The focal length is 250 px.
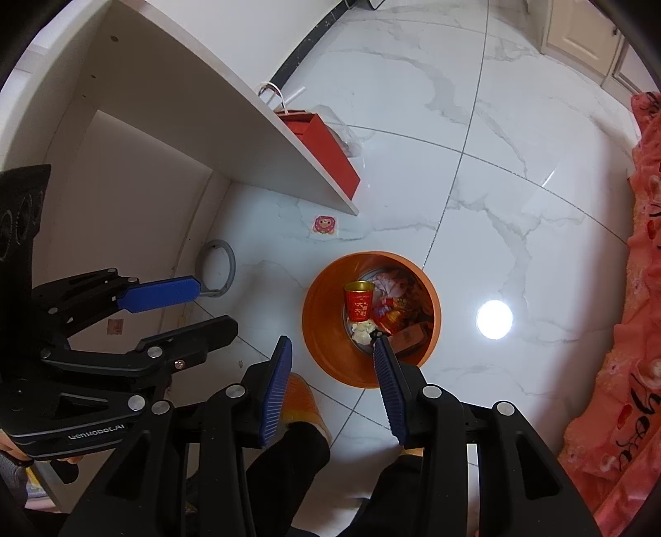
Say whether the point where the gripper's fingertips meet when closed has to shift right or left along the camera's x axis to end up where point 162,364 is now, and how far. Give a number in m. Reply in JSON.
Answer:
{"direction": "left", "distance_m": 0.071}

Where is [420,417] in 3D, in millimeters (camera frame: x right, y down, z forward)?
(29, 44, 69)

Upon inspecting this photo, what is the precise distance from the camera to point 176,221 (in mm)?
785

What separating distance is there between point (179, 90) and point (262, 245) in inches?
22.96

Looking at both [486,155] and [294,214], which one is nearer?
[486,155]

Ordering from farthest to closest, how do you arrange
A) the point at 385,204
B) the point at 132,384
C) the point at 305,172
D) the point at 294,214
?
the point at 294,214 → the point at 385,204 → the point at 305,172 → the point at 132,384

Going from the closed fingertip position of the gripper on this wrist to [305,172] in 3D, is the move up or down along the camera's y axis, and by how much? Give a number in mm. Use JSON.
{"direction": "up", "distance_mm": 249}

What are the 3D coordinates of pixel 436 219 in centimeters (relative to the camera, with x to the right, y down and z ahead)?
(27.3, -15.4, 60.4)

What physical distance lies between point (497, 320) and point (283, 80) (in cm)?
120.3

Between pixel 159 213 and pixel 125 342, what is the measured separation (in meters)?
0.516

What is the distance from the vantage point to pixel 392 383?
0.287 feet

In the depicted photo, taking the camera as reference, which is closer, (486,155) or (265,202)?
(486,155)

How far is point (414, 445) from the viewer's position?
64 mm

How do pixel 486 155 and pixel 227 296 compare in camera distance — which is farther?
pixel 227 296

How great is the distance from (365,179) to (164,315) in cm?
89.3

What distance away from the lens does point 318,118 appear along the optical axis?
41.8 cm

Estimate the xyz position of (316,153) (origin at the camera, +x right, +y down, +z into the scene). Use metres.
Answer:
(-0.027, -0.248, 0.458)

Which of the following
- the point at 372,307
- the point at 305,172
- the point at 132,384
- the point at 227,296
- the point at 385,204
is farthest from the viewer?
the point at 227,296

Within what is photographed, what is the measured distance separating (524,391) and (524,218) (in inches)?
17.78

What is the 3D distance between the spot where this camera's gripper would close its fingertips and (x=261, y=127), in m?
0.331

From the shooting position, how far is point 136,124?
16.78 inches

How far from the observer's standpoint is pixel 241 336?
79.4 centimetres

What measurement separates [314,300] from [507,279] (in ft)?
1.560

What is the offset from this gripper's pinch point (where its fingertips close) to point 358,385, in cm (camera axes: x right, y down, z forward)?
(4.4, 13.0, 24.7)

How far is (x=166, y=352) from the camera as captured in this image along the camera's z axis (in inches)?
3.58

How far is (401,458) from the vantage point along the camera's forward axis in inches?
19.26

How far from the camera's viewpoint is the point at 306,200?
2.450 feet
